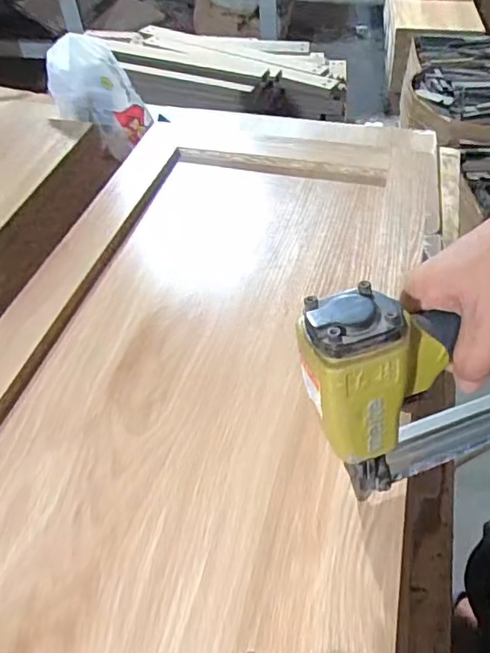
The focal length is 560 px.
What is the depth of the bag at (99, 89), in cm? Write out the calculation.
Edges: (55, 41), (130, 153)
Physical size ~ 22.6 cm
Size in the image = sqrt((130 - 55)**2 + (153 - 41)**2) = 135 px
Depth = focal length * physical size / size in the image = 560 * 22.6 / 135 = 93.7 cm
